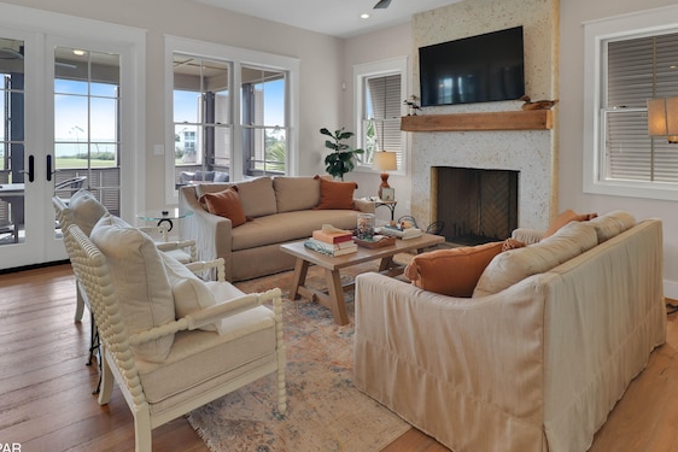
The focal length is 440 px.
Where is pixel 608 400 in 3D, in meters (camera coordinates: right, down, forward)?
(1.22, 0.79, 2.09)

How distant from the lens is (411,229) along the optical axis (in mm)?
3773

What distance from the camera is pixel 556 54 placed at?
4.42 metres

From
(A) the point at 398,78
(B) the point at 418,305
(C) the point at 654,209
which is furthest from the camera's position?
(A) the point at 398,78

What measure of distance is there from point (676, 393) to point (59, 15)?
5607 mm

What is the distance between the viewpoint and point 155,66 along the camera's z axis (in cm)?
486

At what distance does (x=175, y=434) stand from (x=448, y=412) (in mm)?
1172

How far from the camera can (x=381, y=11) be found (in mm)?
5424

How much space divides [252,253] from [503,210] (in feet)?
9.65

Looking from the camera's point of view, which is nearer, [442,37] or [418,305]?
[418,305]

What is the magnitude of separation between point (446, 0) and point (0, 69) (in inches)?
182

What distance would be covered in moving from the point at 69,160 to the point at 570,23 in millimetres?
5177

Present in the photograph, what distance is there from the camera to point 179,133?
5.28m

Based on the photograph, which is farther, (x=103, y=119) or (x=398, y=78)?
(x=398, y=78)

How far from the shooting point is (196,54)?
17.1 feet

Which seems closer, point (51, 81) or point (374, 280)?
point (374, 280)

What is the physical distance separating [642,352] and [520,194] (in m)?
2.46

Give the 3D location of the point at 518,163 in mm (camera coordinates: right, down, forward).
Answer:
(1879, -662, 4743)

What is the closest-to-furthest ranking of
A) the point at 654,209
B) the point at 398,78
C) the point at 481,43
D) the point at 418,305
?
the point at 418,305, the point at 654,209, the point at 481,43, the point at 398,78

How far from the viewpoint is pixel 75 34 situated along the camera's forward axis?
429 centimetres

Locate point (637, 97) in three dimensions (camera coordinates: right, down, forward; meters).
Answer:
(2.68, -1.16, 4.08)

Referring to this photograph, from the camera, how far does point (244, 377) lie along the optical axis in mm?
1948

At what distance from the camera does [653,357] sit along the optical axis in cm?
278
